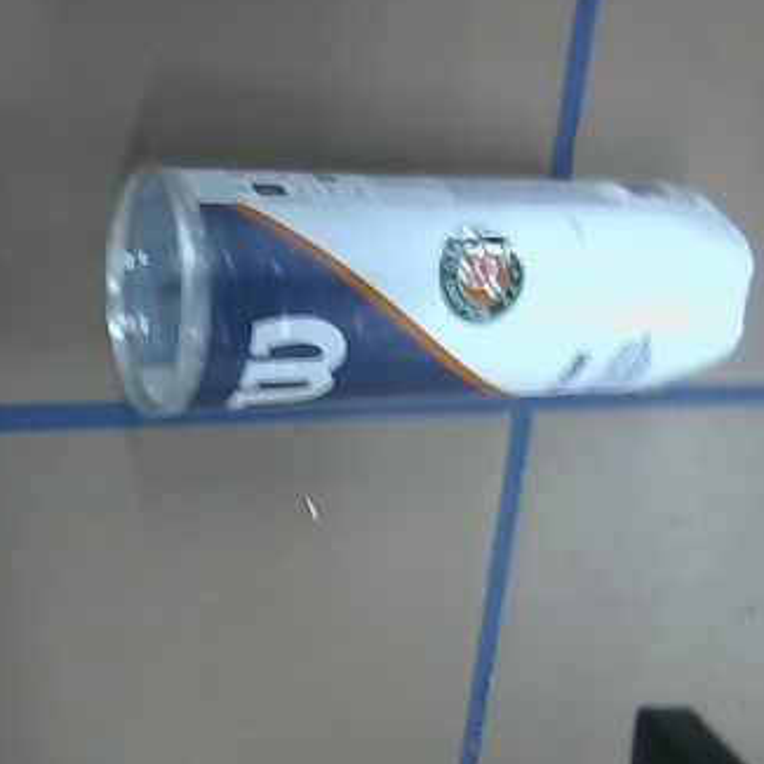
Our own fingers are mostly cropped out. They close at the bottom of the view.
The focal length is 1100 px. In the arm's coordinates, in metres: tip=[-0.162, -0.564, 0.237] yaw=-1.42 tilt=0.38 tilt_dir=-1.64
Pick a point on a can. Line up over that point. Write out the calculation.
Can: pixel (259, 287)
Going straight down, the gripper lands at: (18, 411)
Error right in the image ≈ 0.057 m
Error up in the image ≈ 0.045 m
Image right, in the arm's axes = (cos(yaw), sin(yaw)) = (cos(-1.42), sin(-1.42)) = (0.150, -0.989)
Image up, in the arm's axes = (-sin(yaw), cos(yaw)) = (0.989, 0.150)
Move = error right × image right + error up × image up = 0.057 × (0.150, -0.989) + 0.045 × (0.989, 0.150) = (0.053, -0.050) m
Target = tip + move = (-0.162, -0.564) + (0.053, -0.050) = (-0.109, -0.614) m
Distance to move = √(0.053² + (-0.050)²) = 0.073 m
Lined up before moving (within 0.02 m)? 0.073 ≥ 0.02, so no
